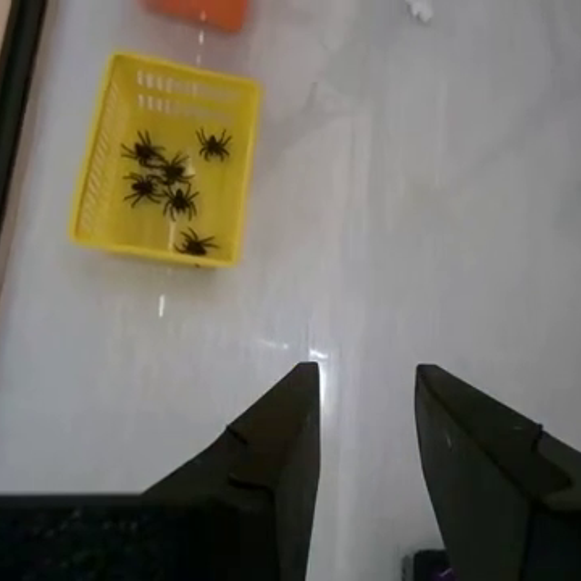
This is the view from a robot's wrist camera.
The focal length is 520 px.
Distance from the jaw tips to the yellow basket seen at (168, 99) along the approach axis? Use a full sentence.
Counting only the direction the gripper points, the yellow basket seen at (168, 99) is ahead of the jaw tips by 352 millimetres.

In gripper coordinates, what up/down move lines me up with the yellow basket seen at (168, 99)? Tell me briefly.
It's 61 millimetres up.

